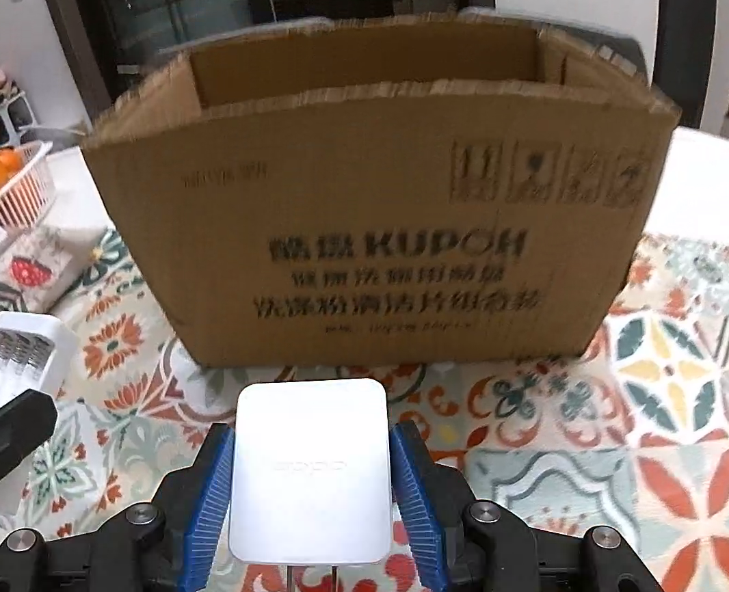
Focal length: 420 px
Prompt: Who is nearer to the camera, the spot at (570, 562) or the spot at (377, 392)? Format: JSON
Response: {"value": "spot at (570, 562)"}

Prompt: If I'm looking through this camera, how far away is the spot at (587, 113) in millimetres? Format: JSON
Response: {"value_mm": 117}

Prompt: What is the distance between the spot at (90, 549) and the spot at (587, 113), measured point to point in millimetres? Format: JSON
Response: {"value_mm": 176}

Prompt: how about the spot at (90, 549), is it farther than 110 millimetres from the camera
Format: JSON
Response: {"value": false}

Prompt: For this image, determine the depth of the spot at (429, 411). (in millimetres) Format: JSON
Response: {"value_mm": 206}

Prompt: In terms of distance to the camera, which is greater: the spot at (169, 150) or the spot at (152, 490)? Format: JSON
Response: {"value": "spot at (152, 490)"}

